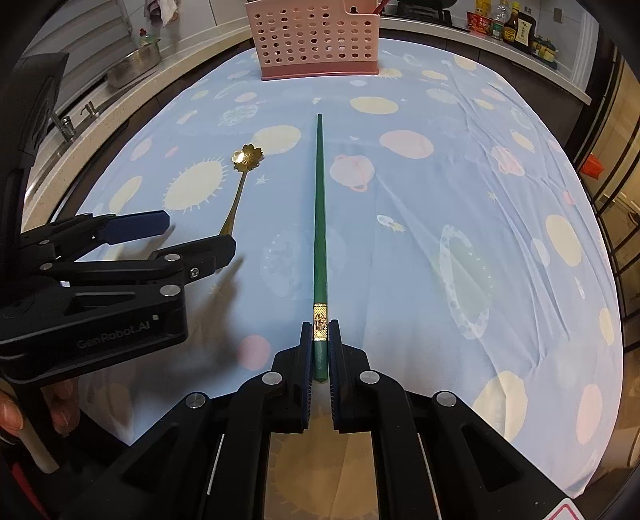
Prompt: What's the depth of the surface at x=180, y=236 in this frame?
Response: 16.7 centimetres

Prompt: depth from camera for the surface at x=356, y=308
Response: 13.1 centimetres

Prompt: What depth would a depth sensor at the camera report for the surface at x=297, y=257?
Response: 14.8 centimetres

Prompt: Pick the farther one: the surface at x=127, y=379 or the surface at x=165, y=207.
Response: the surface at x=165, y=207

Prompt: Depth estimate for the surface at x=219, y=98, please.
Response: 28.3 centimetres

Prompt: Find the depth of the surface at x=525, y=171.
Response: 17.1 centimetres

